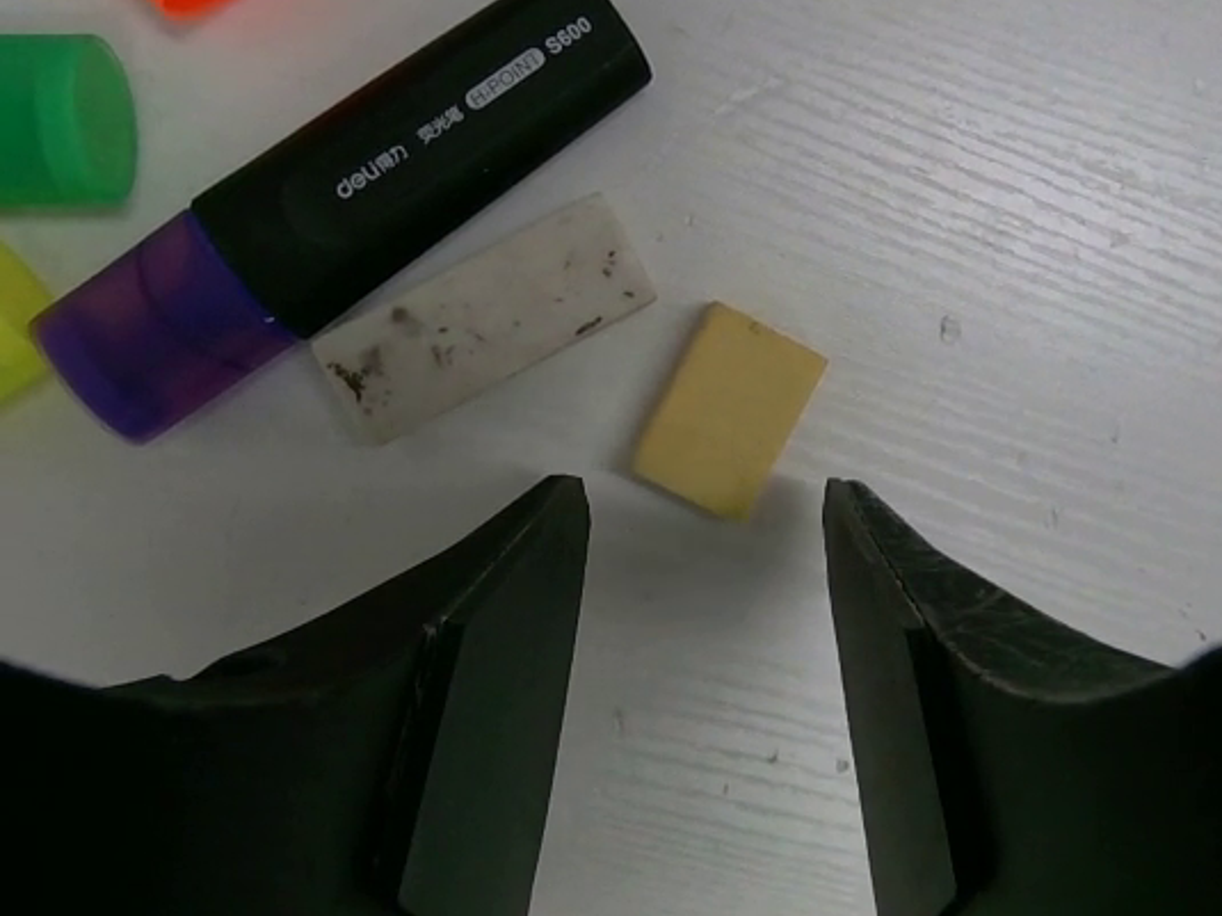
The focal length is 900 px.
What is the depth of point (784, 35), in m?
0.16
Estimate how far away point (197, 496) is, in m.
0.15
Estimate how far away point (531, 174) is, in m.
0.15
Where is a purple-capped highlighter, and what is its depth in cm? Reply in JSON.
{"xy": [286, 243], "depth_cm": 13.8}
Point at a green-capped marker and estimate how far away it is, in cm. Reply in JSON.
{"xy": [69, 117], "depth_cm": 13.3}
